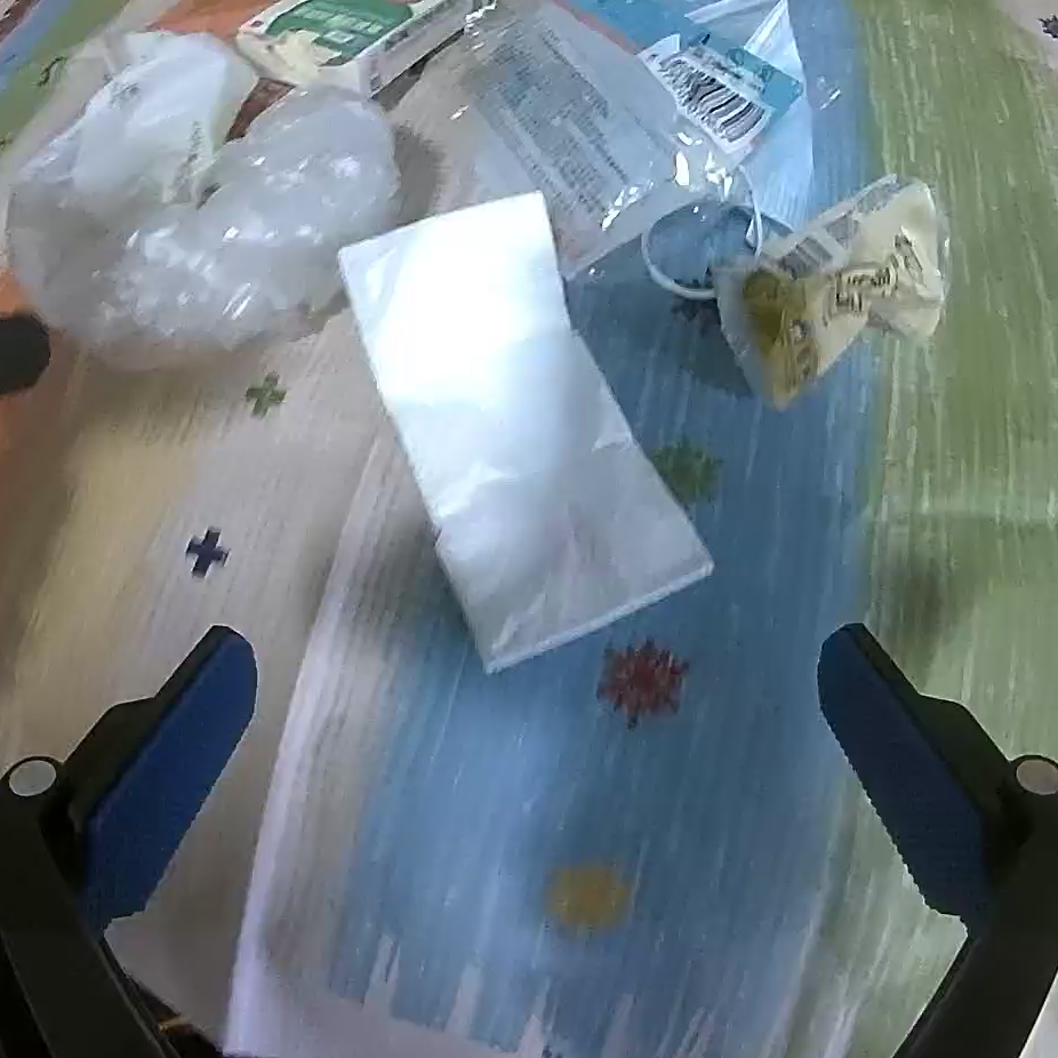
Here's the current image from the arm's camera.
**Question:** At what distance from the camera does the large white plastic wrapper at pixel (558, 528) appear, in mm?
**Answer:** 186 millimetres

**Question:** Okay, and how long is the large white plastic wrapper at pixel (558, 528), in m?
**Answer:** 0.121 metres

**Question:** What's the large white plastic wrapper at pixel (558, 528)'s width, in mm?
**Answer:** 62 millimetres

